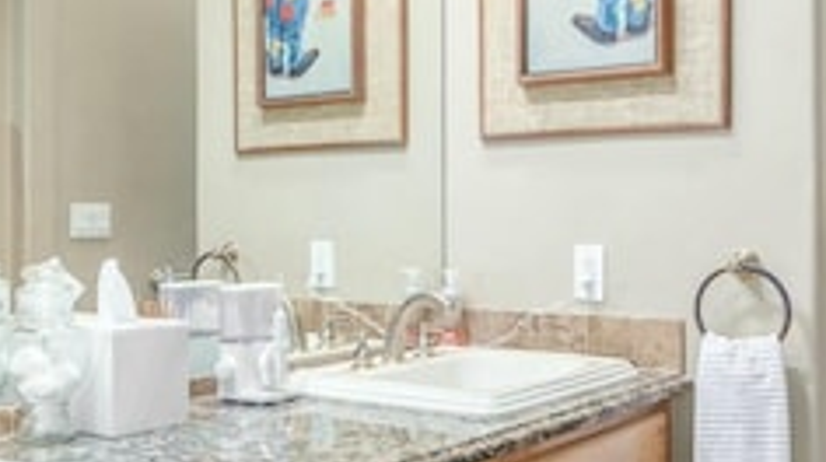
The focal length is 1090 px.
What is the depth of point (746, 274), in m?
2.115
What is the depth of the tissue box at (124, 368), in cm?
161.3
